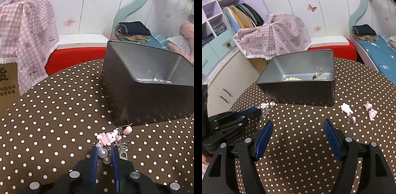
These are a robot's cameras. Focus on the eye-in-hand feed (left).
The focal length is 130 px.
spatial distance the spot at pixel [75, 53] to the pink rabbit keychain at pixel [108, 138] ... 110.8 centimetres.
spatial distance the spot at pixel [57, 173] to the spot at pixel [57, 34] ... 123.8 centimetres.
spatial distance the spot at pixel [43, 43] to the spot at pixel [135, 95] ... 99.3 centimetres.
spatial distance the spot at pixel [152, 12] to the spot at pixel [8, 56] ... 161.4 centimetres.
the pink rabbit keychain at pixel [108, 138] camera depth ... 13.5 centimetres.
range to the spot at pixel [135, 95] ... 11.6 centimetres.
